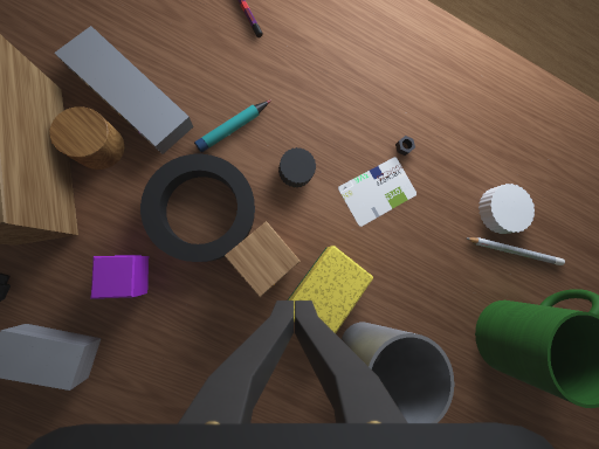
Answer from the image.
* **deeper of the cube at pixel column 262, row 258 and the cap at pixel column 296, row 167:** cap
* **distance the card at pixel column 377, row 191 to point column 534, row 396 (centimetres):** 30.8
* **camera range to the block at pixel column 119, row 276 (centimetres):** 26.6
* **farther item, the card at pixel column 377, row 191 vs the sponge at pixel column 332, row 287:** card
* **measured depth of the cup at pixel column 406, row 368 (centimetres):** 28.4
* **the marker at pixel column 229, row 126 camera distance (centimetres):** 32.6
